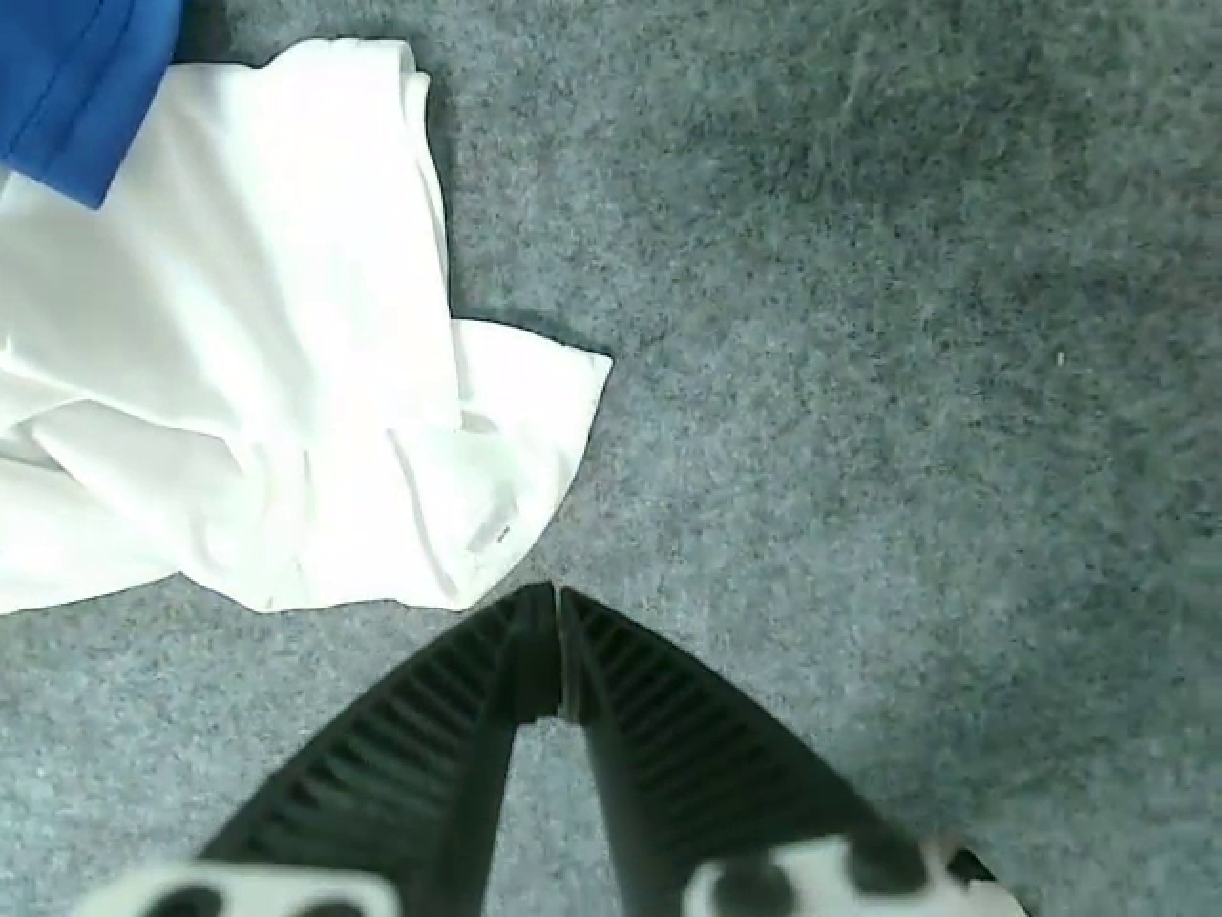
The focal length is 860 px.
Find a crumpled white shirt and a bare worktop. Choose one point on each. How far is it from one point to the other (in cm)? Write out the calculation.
Crumpled white shirt: at (231, 383), depth: about 19.6 cm
Bare worktop: at (917, 383), depth: about 21.7 cm
Offset across the image: about 16.3 cm
Depth offset = 21.7 - 19.6 = 2.1 cm
Total distance = sqrt(offset across the image^2 + depth offset^2) = sqrt(16.3^2 + 2.1^2) = 16.4 cm
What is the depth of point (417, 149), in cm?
19.5
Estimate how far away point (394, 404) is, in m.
0.211
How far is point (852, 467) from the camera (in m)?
0.224
